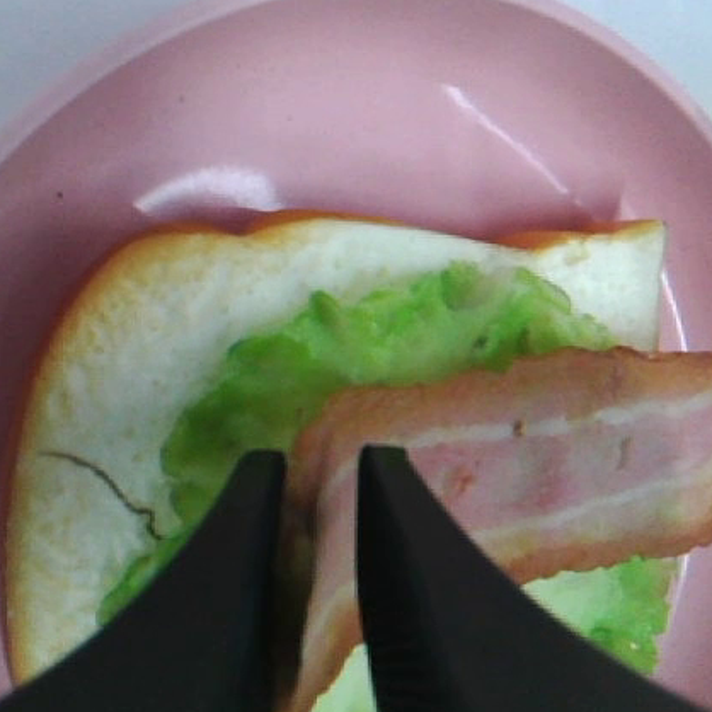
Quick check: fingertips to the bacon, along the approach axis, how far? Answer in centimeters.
3.5
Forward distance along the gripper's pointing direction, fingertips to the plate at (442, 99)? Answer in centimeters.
7.2
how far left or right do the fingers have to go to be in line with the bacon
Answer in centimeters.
5.0 to the right
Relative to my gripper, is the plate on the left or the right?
right
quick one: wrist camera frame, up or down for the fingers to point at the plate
up
